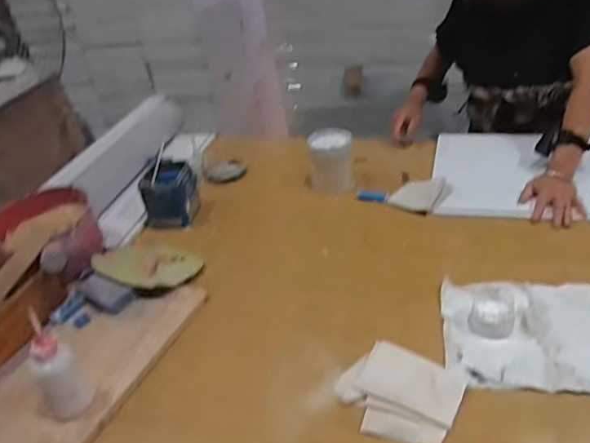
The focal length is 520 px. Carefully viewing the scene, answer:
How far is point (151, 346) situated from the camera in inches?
33.87

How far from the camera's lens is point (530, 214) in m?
0.986

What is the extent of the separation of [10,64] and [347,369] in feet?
3.730

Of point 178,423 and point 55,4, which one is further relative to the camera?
point 55,4

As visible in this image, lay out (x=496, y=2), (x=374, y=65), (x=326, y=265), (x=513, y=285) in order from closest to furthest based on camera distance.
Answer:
(x=513, y=285), (x=326, y=265), (x=496, y=2), (x=374, y=65)

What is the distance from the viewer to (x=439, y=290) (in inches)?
33.78

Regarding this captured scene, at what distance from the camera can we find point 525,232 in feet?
3.100

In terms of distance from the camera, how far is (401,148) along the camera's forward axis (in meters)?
1.303

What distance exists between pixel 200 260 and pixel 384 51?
1171 mm

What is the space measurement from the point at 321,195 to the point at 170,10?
1336 mm

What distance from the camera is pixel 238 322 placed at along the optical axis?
34.20 inches

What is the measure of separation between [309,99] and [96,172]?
2.873 feet

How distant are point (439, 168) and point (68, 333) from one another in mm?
853

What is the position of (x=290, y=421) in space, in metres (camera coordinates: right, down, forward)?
(-0.004, 0.262, 0.703)

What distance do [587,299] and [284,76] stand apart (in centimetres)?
137.7

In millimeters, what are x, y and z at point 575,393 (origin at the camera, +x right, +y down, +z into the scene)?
(364, 223, 659)

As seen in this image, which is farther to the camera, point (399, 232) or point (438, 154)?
point (438, 154)

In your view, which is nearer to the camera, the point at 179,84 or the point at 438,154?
the point at 438,154

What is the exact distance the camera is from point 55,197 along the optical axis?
1128 mm

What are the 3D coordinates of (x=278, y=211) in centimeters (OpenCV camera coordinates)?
(-3.4, -2.3, 116.3)

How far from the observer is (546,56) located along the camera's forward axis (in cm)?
110.6

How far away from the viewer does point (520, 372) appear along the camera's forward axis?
2.307ft

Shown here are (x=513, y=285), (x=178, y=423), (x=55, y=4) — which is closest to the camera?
(x=178, y=423)
